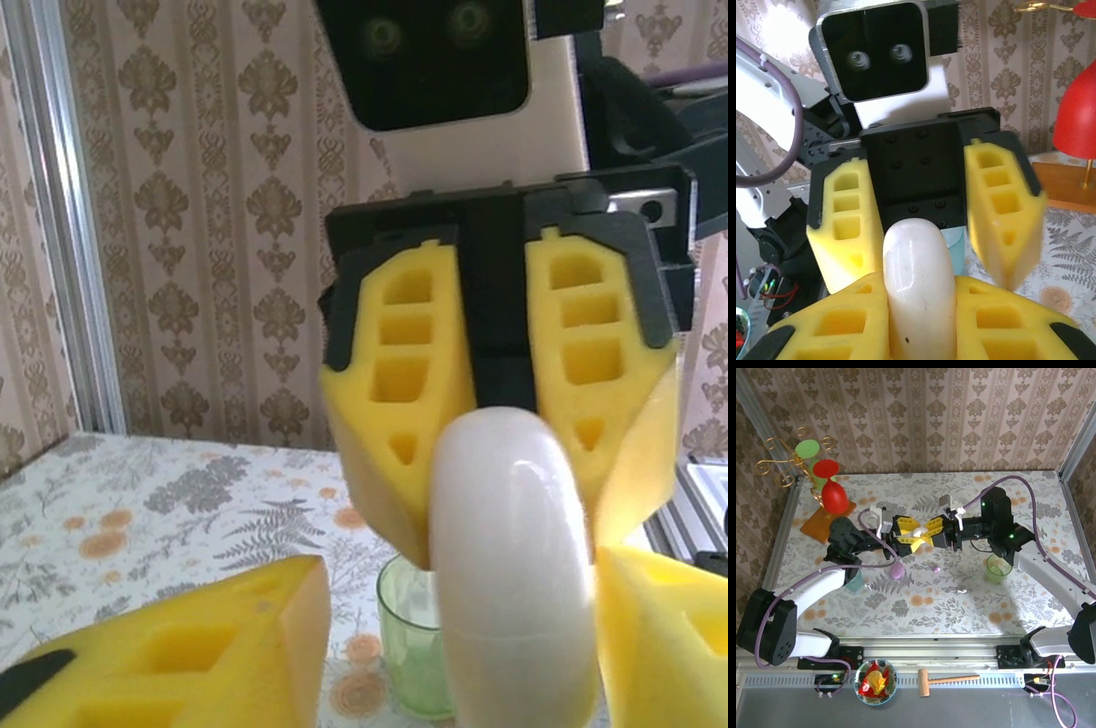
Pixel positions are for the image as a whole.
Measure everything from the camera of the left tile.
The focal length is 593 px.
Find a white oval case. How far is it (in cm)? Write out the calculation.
Position in the image: (511, 560)
Edges: (433, 573), (589, 564)
Size in the image = √((589 - 433)² + (573 - 564)²) = 156 px
Actual size ≈ 2.0 cm
Distance from the camera = focal length × actual size / size in the image = 593 × 2.0 / 156 = 7.6 cm
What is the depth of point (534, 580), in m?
0.070
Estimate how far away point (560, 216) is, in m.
0.132
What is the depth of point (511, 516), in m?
0.073
